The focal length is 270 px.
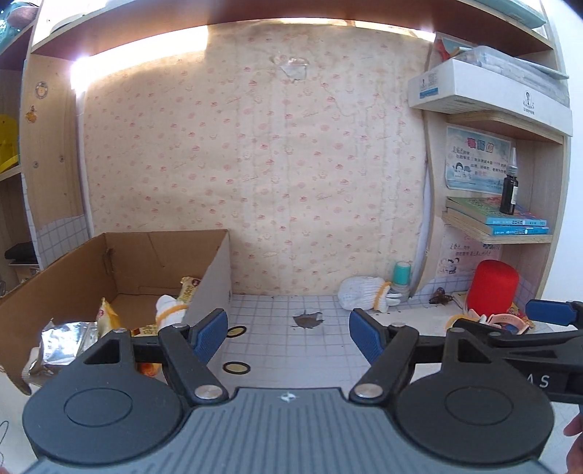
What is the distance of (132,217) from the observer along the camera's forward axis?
0.402 meters

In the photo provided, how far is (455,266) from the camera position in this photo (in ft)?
1.298

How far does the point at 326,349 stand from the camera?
32.2 cm

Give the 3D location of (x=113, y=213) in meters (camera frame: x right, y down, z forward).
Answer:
(-0.302, -0.058, 0.398)

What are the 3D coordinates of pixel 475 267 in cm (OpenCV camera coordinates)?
(33.2, 3.5, 39.4)

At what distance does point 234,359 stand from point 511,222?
0.392 meters

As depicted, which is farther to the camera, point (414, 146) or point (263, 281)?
point (263, 281)

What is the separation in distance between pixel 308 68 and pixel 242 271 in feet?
1.070

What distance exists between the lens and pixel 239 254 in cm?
42.4

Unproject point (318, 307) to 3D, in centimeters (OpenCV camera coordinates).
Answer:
(4.8, 9.4, 41.3)

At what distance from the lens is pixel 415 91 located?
10.83 inches

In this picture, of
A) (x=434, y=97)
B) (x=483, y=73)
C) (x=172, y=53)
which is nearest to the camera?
(x=483, y=73)

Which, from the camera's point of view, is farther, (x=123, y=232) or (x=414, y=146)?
(x=123, y=232)

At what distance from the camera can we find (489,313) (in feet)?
0.987

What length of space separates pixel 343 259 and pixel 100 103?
493 millimetres

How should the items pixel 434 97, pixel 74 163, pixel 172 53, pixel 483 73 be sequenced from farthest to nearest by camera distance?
pixel 74 163 → pixel 172 53 → pixel 434 97 → pixel 483 73

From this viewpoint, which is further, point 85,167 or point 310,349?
point 85,167

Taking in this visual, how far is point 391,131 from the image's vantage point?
34.2 cm

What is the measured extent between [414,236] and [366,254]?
85 millimetres

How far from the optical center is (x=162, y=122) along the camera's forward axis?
0.350 meters

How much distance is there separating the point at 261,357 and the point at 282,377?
0.138 feet

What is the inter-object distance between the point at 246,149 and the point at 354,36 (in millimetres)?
234

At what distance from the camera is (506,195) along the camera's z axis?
274mm
